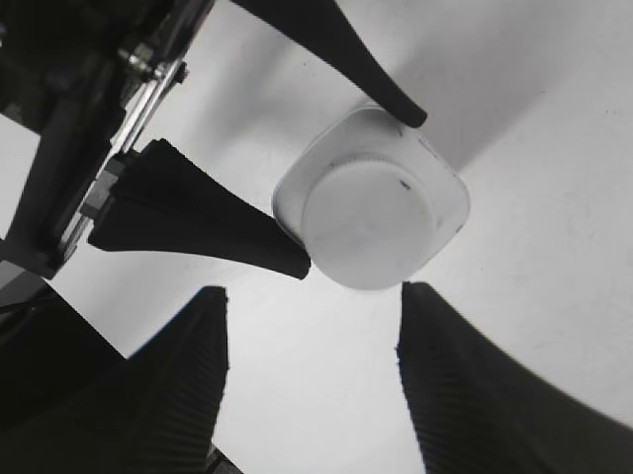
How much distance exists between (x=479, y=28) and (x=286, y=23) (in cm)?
14.4

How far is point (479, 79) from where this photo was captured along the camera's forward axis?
241 millimetres

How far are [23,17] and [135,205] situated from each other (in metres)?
0.05

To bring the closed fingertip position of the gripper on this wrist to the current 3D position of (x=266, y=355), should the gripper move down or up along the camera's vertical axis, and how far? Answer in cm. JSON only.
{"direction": "down", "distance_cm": 5.8}

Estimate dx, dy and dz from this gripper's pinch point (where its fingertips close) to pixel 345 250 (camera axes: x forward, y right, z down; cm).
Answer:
(2.1, 0.9, -1.6)

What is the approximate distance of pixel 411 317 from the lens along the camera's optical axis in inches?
4.20

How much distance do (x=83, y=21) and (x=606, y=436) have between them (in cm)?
12.4

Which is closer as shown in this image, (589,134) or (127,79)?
(127,79)

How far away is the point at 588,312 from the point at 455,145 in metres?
0.11

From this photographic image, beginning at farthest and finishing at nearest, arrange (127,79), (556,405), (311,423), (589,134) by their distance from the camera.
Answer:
(311,423)
(589,134)
(127,79)
(556,405)

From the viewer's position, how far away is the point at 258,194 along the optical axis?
275 mm

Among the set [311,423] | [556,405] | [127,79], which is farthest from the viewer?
[311,423]

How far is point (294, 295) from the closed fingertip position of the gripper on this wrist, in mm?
165

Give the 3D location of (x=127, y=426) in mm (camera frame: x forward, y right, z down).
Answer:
(65, -26, 28)

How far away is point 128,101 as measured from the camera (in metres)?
0.15

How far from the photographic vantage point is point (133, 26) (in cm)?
12.1

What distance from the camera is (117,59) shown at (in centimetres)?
12.2

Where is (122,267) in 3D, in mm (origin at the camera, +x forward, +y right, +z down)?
(299, -120, 29)

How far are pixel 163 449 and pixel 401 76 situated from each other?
0.702 feet

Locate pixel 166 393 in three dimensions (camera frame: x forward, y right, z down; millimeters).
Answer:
(77, -24, 27)

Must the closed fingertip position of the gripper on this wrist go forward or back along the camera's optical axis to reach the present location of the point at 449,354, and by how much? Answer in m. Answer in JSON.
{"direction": "back", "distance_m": 0.035}

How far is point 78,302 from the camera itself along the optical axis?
1.011 ft

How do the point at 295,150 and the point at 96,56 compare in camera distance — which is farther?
the point at 295,150

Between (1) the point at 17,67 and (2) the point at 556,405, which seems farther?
(1) the point at 17,67

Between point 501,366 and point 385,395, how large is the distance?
0.22 meters

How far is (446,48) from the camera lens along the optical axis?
0.790 ft

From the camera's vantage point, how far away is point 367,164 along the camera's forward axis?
0.450 feet
